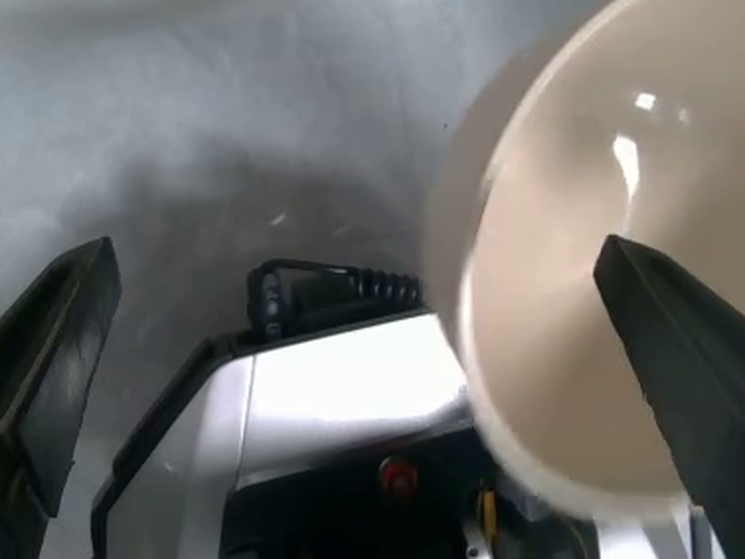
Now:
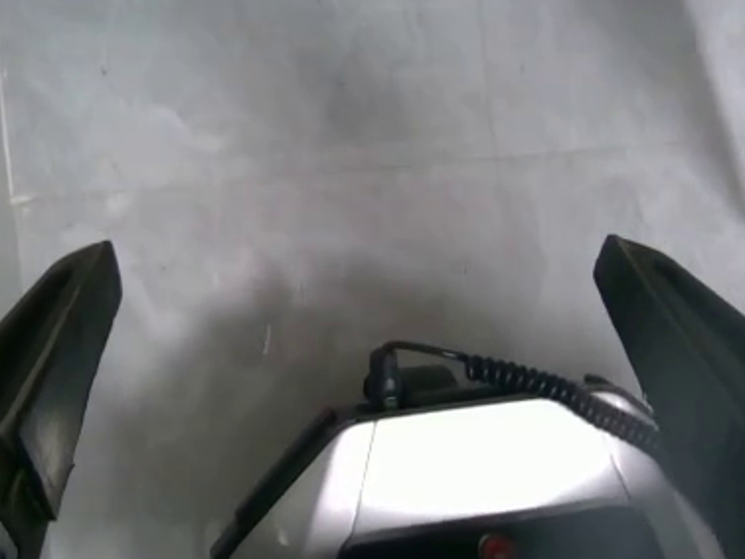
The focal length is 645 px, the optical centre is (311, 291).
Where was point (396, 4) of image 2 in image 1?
[308, 56]
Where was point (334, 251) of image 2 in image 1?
hidden
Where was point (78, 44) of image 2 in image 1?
out of view
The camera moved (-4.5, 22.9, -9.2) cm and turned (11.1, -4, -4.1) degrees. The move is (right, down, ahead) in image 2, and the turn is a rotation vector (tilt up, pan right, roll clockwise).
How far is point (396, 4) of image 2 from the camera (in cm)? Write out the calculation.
Match in image 1: (308, 56)
Lens distortion: small
Without the rotation = (308, 56) rotated by (-11.1, 4, 4.1) degrees = (364, 191)
Parallax in y = 191 - 4 = 187 px
Pixels from centre = 191 - 291 = -100 px
Depth = (focal length * move down - pixels from centre * move ahead) / parallax = (645 * 22.9 - (-100) * (-9.2)) / 187 = (14770.5 - 920) / 187 = 13850.5 / 187 = 74.1 cm
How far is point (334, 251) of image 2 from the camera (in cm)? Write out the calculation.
Match in image 1: hidden, so can't triangulate
Depth by eye ~ 73.4 cm
